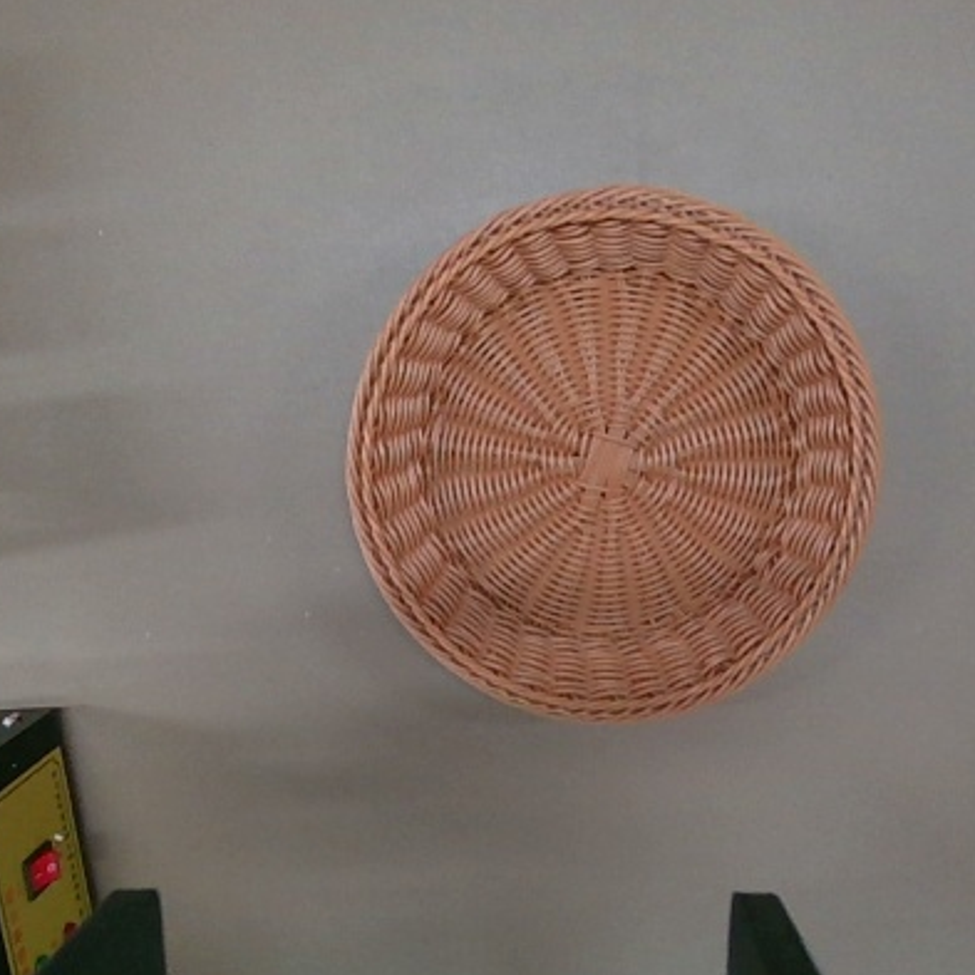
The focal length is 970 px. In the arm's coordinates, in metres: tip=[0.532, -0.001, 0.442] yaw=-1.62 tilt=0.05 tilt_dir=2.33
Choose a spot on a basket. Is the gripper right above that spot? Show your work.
Basket: pixel (616, 452)
Going straight down, the gripper lands at: (523, 544)
Offset right in the image ≈ 0.056 m
Offset up in the image ≈ 0.055 m
Image right, in the arm's axes = (cos(yaw), sin(yaw)) = (cos(-1.62), sin(-1.62)) = (-0.049, -0.999)
Image up, in the arm's axes = (-sin(yaw), cos(yaw)) = (0.999, -0.049)
Move = offset right × image right + offset up × image up = 0.056 × (-0.049, -0.999) + 0.055 × (0.999, -0.049) = (0.052, -0.059) m
Goal = tip + move = (0.532, -0.001) + (0.052, -0.059) = (0.584, -0.060) m
Length of the move = √(0.052² + (-0.059)²) = 0.079 m
Lined up (within 0.02 m)? 0.079 ≥ 0.02, so no
